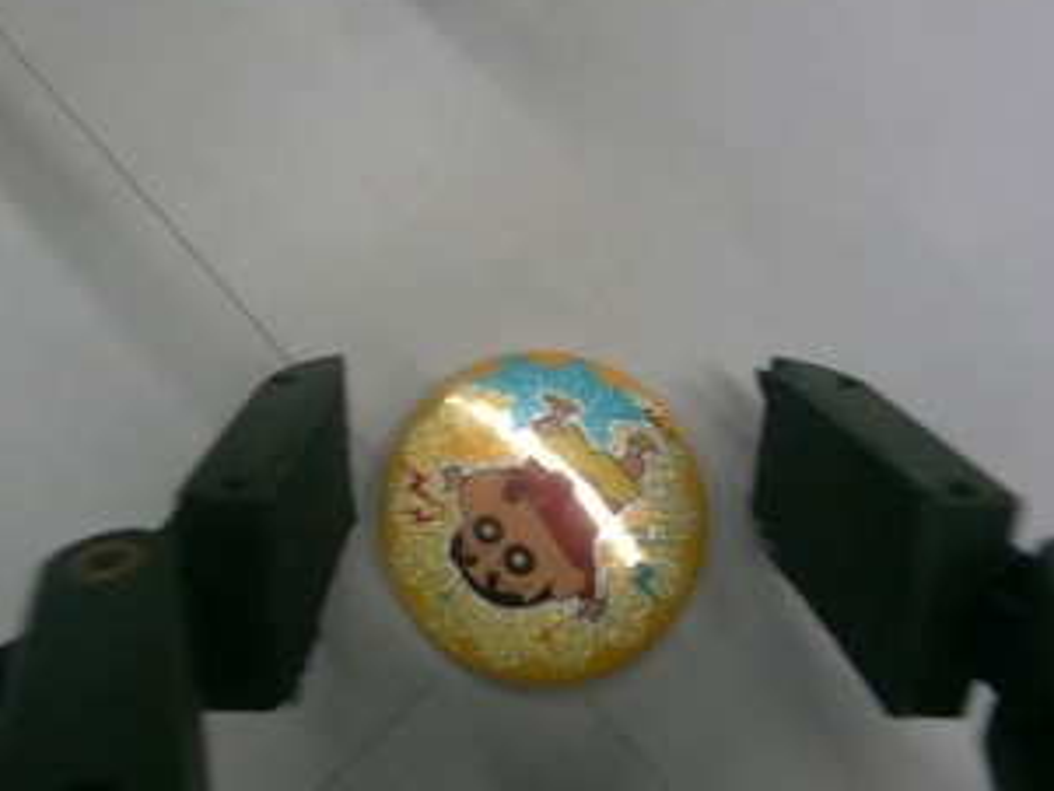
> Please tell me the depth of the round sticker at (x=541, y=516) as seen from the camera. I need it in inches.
About 3.9 inches.
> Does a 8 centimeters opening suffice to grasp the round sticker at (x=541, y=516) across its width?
Yes.
